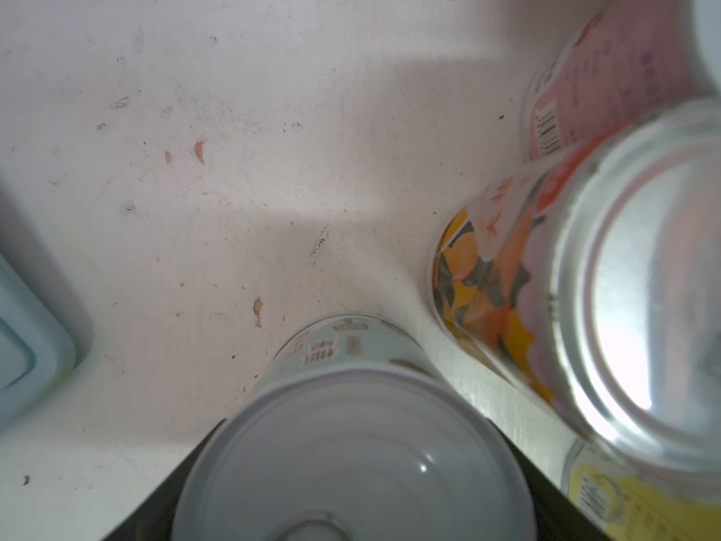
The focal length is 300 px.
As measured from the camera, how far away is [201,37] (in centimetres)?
11.4

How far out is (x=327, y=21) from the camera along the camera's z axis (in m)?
0.116

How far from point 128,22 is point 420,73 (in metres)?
0.115

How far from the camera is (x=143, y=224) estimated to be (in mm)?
116

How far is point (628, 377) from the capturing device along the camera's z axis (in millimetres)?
53

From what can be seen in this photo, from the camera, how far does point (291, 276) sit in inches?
4.73

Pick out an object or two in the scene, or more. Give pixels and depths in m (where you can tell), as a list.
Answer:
- pale blue tin (349, 351)
- orange-yellow tin (495, 290): 0.070 m

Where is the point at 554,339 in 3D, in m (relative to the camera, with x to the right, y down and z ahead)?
(0.033, 0.011, 0.053)

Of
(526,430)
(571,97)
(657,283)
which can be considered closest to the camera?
(657,283)

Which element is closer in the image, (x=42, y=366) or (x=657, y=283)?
(x=657, y=283)

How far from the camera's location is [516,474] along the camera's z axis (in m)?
0.064

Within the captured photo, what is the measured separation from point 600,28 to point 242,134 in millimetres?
123

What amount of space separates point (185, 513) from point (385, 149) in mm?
116

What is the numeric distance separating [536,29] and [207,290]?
16.3 cm

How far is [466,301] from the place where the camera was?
0.087 m

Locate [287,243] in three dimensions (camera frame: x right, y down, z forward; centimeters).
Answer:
(-2.9, -1.0, 11.9)

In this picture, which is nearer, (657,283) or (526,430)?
(657,283)

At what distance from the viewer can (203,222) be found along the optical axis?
11.7 cm
